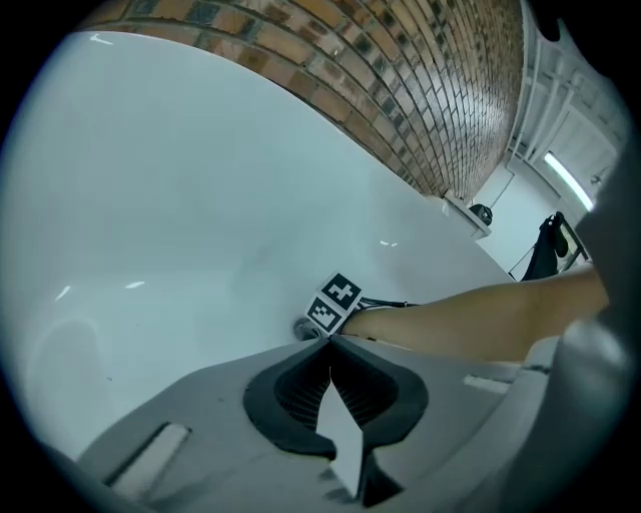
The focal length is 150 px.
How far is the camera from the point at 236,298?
29.8cm

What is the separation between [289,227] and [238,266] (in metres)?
0.148

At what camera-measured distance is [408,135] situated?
1.384 feet

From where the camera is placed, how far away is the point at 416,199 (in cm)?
37.3

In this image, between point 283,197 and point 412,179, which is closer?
point 283,197

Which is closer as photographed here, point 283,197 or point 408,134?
point 283,197

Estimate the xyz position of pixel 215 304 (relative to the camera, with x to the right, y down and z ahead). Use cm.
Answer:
(-21.8, 9.8, 26.4)

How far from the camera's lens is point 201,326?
22.5cm

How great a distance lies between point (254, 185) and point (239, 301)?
242mm

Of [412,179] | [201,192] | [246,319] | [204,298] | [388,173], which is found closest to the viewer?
[201,192]

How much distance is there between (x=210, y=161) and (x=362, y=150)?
33.0cm

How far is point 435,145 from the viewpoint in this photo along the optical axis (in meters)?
0.518

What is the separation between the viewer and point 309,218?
0.367 meters

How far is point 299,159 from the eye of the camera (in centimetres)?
27.4

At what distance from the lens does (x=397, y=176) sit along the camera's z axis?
36.3 cm

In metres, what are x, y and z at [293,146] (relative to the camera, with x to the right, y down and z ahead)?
(-0.055, -0.212, 0.253)

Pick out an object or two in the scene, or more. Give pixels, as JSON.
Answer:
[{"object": "brick wall", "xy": [420, 89]}]

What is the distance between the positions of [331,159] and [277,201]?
6.00 inches
